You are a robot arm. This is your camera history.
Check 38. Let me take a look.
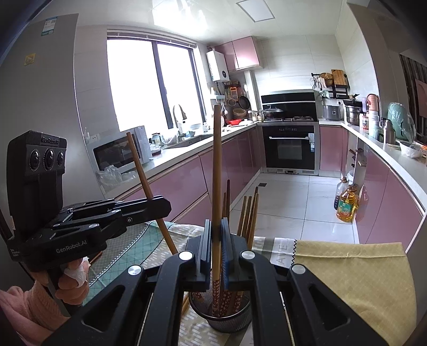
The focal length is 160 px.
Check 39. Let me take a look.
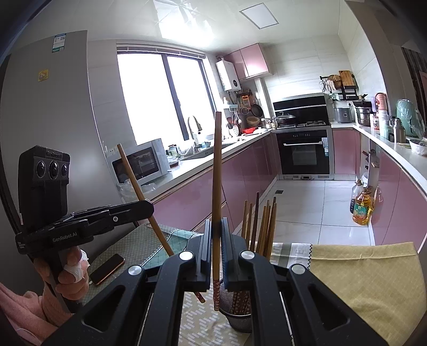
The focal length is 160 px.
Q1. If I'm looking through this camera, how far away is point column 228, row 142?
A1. 1.92 m

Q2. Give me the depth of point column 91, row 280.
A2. 0.36 m

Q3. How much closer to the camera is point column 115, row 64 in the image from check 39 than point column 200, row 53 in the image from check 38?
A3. 0.90 m

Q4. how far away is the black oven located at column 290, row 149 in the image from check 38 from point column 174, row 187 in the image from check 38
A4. 1.80 m

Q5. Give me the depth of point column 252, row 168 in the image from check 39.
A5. 1.80 m

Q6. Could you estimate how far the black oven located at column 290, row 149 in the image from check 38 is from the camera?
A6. 2.12 m

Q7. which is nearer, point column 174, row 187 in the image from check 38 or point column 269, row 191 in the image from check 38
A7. point column 174, row 187 in the image from check 38

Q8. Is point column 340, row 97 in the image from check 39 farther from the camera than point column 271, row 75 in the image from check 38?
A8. no

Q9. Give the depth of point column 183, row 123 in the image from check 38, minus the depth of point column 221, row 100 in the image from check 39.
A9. -0.50 m

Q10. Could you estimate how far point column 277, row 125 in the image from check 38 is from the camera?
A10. 2.07 m

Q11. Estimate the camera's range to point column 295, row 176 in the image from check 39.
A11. 2.29 m

